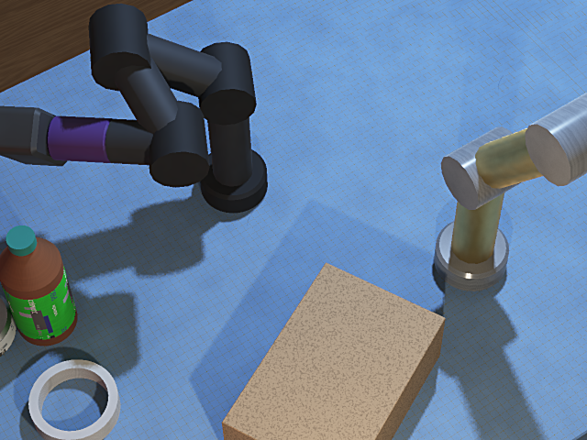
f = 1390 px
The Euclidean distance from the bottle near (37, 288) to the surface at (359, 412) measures 0.4 m.
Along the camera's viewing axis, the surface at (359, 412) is 1.4 m out.
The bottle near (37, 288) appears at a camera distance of 1.5 m.
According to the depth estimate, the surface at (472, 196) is 1.4 m from the camera.
